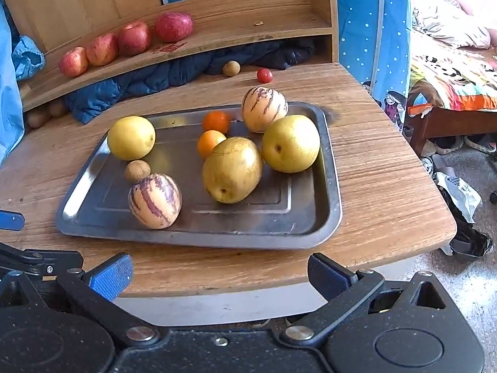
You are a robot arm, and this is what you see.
**Question:** Tell me how wide the striped melon @ (155, 199) is. Round it.
**Answer:** 2 inches.

**Question:** Quick one: the small brown fruit @ (137, 169) or the tiny red tomato, which is farther out from the camera?
(A) the tiny red tomato (B) the small brown fruit
**Answer:** A

